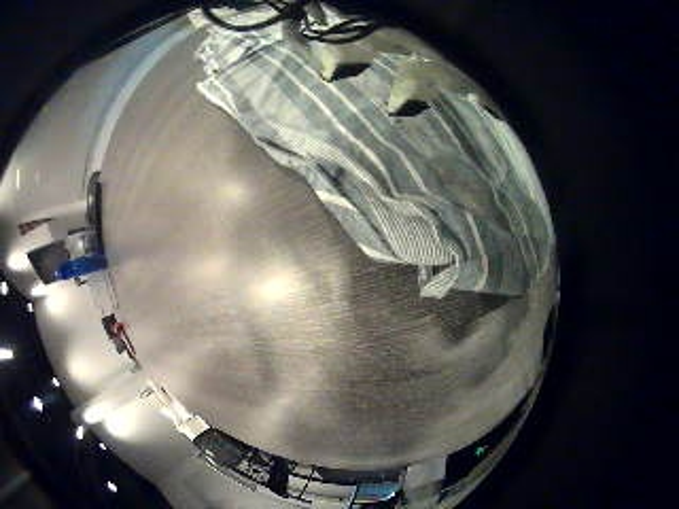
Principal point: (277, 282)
Depth estimate for the spot at pixel [387, 357], please.
Answer:
3.0 inches.
Distance from camera: which is greater, the spot at pixel [412, 291] or the spot at pixel [181, 310]?
Answer:
The spot at pixel [181, 310], I'd say.
Estimate the camera's range to the spot at pixel [179, 378].
Answer:
10.9 inches.
